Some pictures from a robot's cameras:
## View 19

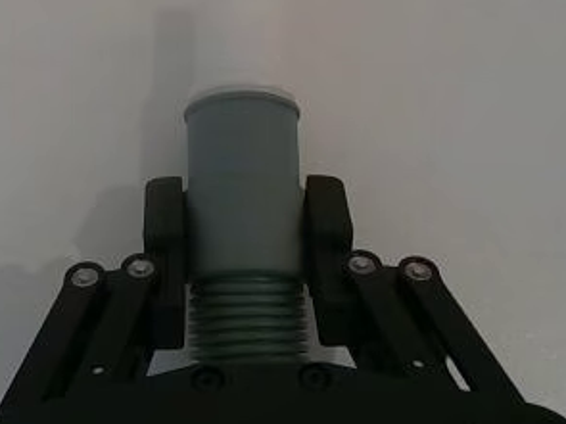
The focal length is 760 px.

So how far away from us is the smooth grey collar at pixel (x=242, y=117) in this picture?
approx. 16.6 centimetres
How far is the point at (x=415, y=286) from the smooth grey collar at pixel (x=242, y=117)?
approx. 5.1 centimetres
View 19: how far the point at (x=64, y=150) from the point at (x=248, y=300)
approx. 6.2 centimetres
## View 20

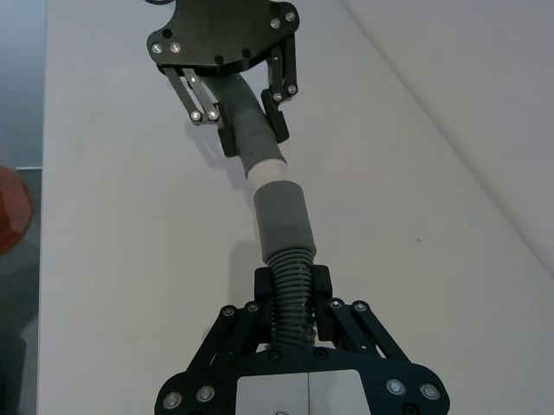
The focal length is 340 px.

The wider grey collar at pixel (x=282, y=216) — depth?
approx. 16.9 centimetres
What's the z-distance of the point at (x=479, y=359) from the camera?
approx. 29.5 centimetres
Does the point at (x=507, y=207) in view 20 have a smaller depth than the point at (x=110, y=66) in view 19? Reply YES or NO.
NO
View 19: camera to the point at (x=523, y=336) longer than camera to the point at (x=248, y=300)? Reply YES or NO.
YES
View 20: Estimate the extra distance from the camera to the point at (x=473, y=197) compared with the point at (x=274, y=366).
approx. 28.4 centimetres
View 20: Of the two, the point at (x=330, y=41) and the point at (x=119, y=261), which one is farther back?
the point at (x=330, y=41)
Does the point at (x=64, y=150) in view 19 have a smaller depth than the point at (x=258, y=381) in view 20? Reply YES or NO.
NO
